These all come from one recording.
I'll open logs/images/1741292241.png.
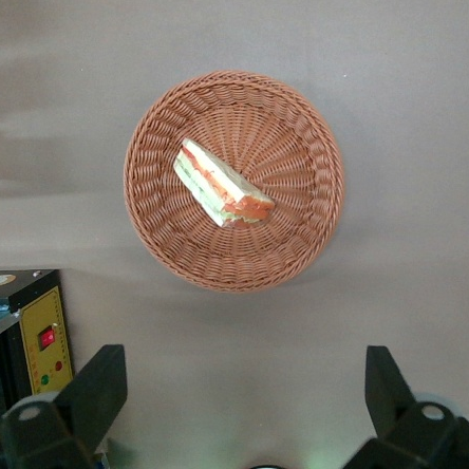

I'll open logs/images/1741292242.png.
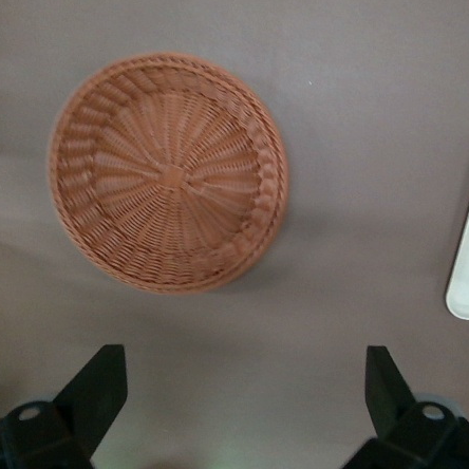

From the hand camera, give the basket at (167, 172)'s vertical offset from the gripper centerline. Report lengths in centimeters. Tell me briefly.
Just 5 cm up.

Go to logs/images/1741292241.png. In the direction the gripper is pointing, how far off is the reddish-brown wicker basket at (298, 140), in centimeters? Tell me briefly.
43 cm in the pointing direction.

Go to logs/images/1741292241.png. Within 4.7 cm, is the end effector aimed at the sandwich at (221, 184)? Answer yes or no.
no

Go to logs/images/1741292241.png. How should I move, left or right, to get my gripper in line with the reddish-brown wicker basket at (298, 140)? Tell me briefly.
Pretty sure it's right.

